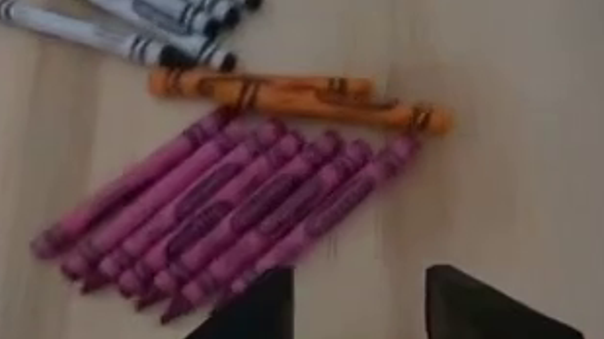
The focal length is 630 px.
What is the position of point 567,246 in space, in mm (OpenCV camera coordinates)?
(90, 26, 210)

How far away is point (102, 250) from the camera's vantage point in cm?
22.1

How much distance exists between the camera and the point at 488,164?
22.2cm

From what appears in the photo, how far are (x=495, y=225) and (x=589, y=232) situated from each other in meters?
0.031

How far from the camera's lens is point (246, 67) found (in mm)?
243

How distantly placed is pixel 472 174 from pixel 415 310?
0.170 feet

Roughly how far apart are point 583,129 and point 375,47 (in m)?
0.081

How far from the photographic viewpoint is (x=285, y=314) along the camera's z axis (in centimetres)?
9.0

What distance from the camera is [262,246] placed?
21.6 cm

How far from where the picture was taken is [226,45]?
0.809 ft

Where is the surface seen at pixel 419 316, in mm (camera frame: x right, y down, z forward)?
(39, 49, 209)

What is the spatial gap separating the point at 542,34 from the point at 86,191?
17.9cm

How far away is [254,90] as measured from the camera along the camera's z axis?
0.227m

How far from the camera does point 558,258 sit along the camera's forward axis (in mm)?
210

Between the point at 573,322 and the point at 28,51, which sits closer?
the point at 573,322

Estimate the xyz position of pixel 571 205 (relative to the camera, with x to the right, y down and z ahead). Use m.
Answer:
(0.093, 0.012, 0.214)

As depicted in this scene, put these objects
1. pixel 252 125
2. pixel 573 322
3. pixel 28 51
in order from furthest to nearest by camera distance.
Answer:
pixel 28 51
pixel 252 125
pixel 573 322

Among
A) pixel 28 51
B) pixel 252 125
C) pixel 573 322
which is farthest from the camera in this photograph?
pixel 28 51

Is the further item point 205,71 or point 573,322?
point 205,71

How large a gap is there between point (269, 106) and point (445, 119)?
62 mm

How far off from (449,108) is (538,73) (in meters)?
0.035

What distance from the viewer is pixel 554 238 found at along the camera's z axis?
21.2cm
